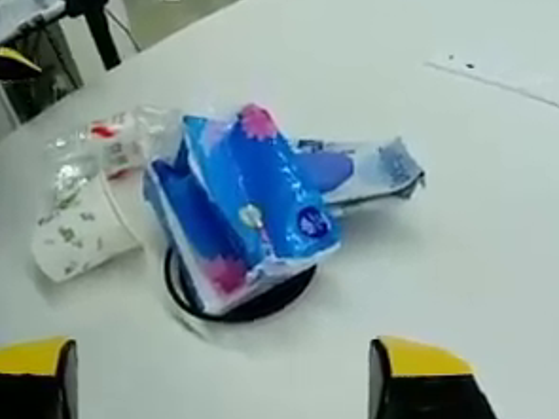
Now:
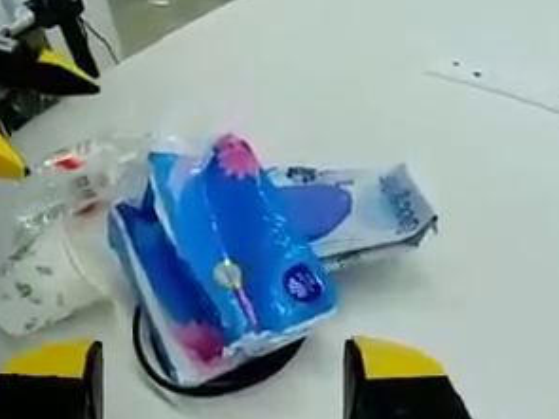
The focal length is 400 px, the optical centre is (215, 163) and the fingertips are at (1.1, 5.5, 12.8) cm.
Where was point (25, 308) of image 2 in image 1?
[67, 251]
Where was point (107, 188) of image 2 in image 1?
[138, 155]
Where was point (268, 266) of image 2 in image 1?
[284, 209]
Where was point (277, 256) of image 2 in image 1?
[292, 201]
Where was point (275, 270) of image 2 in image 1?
[290, 211]
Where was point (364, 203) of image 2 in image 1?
[365, 167]
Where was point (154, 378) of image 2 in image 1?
[183, 308]
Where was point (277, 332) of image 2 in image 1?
[292, 259]
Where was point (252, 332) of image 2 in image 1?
[272, 256]
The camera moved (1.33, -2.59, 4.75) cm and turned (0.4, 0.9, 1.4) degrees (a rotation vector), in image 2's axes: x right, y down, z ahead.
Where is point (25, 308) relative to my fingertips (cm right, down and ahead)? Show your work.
In image 1: (67, 251)
Lens distortion: too large to triangulate
Depth by eye: about 23.9 cm
Right of the camera: about -13.0 cm
Down from the camera: about 10.0 cm
Offset = (right, down, depth) - fingertips = (-13.0, 10.0, 23.9) - (1.1, 5.5, 12.8) = (-14.1, 4.5, 11.1) cm
If I closed now, would that point be between the fingertips? no
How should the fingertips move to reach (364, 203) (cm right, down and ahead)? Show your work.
In image 1: (365, 167)
Lens distortion: small
Corrected for the turn = (365, 167) rotated by (-0.4, -0.9, -1.4) degrees = (358, 166)
Disparity in y = 166 - 203 = -37 px
Pixels from centre = 166 - 163 = 3 px
Depth = (focal length * move down - pixels from centre * move ahead) / disparity = (400 * (-2.59) - 3 * 4.75) / (-37) = (-1036 - 14.25) / (-37) = -1050.25 / (-37) = 28.4 cm
Right of the camera: about 11.2 cm
Down from the camera: about 3.1 cm
Offset = (right, down, depth) - fingertips = (11.2, 3.1, 28.4) - (1.1, 5.5, 12.8) = (10.1, -2.4, 15.6) cm
If I closed now, would that point be between the fingertips? no
